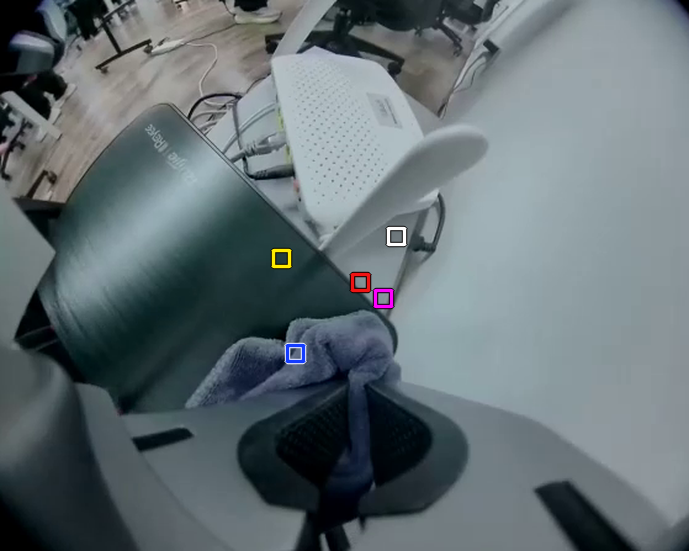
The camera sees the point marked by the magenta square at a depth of 17 centimeters.
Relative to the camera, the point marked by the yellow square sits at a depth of 10 centimeters.
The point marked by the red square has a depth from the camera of 16 centimeters.
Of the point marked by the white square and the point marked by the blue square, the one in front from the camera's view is the point marked by the blue square.
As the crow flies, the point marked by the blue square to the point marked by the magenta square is 10 centimeters.
